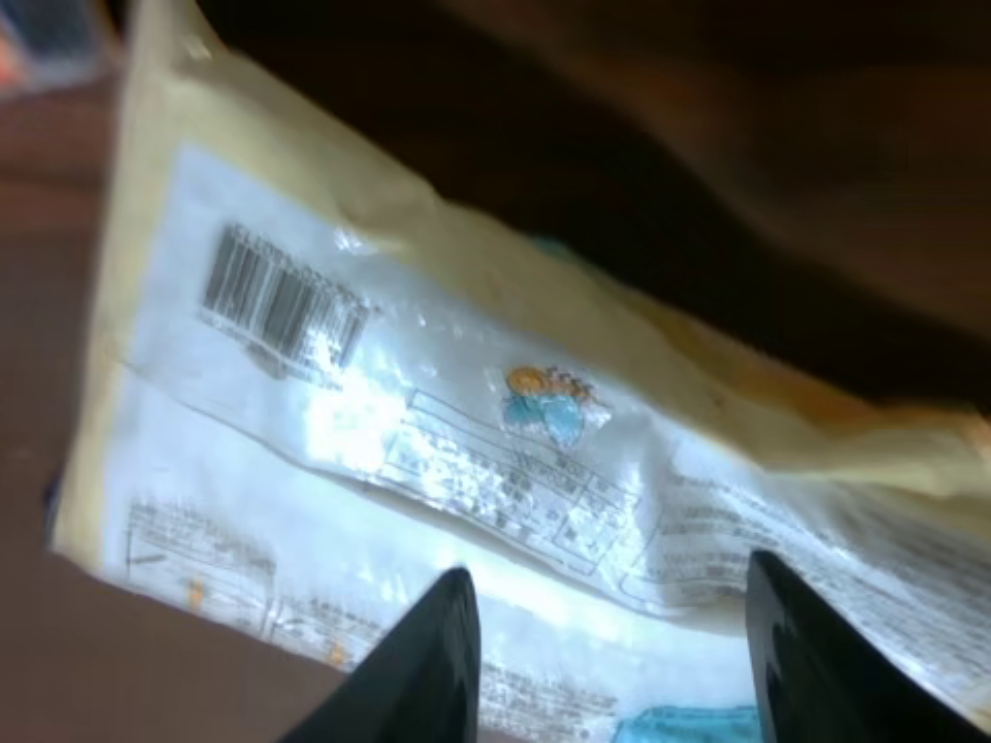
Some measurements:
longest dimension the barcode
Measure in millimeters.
31
